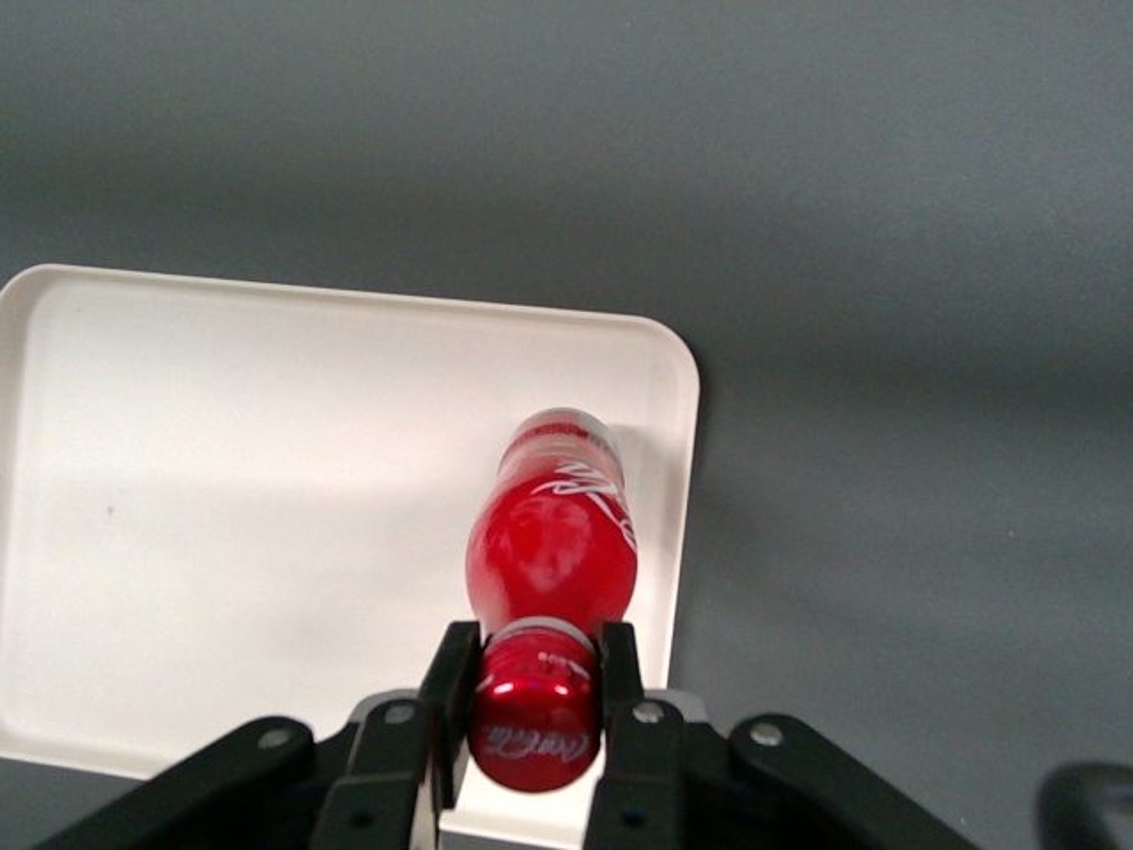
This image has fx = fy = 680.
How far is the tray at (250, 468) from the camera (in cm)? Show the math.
Physical size ≈ 22.9 cm
Edges: (315, 728), (353, 293)
Size in pixels = √((353 - 315)² + (728 - 293)²) = 437 px
Depth = focal length · physical size / size in pixels = 680 · 22.9 / 437 = 35.6 cm
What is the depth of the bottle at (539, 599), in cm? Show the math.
Physical size ≈ 3.9 cm
Edges: (470, 599), (629, 599)
Size in pixels = 629 - 470 = 159 px
Depth = focal length · physical size / size in pixels = 680 · 3.9 / 159 = 16.7 cm
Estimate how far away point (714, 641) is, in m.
0.342
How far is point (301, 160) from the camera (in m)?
0.359
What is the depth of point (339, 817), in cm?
7.9
